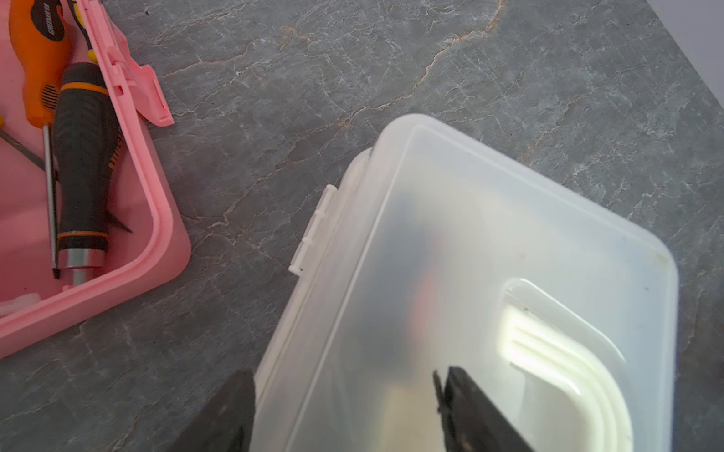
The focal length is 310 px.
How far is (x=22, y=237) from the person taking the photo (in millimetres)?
185

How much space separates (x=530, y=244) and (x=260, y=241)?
0.566ft

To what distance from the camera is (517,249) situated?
0.413ft

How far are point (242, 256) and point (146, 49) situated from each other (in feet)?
0.601

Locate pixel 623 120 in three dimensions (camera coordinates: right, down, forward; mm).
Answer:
(284, -109, 352)

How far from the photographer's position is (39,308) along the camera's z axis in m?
0.124

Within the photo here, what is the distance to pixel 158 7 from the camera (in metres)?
0.248

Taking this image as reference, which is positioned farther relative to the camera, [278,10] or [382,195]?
[278,10]

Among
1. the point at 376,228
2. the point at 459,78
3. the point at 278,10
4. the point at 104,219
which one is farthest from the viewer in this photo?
the point at 459,78

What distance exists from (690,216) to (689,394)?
0.166 metres

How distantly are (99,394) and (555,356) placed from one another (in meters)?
0.243

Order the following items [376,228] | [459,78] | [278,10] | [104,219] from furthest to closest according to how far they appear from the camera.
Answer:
[459,78] > [278,10] > [104,219] > [376,228]

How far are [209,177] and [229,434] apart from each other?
191mm

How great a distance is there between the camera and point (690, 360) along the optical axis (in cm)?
29.4

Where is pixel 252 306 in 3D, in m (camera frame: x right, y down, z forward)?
(-0.077, 0.052, 0.213)

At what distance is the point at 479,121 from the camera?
0.302 meters

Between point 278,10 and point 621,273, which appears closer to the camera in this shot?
point 621,273

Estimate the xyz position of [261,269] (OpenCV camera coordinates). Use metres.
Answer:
(-0.074, 0.029, 0.220)

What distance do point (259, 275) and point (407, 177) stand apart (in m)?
0.143

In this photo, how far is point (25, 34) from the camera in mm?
188

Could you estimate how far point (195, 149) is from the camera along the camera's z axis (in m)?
0.228

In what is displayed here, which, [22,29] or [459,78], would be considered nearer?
[22,29]

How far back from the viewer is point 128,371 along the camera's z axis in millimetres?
186
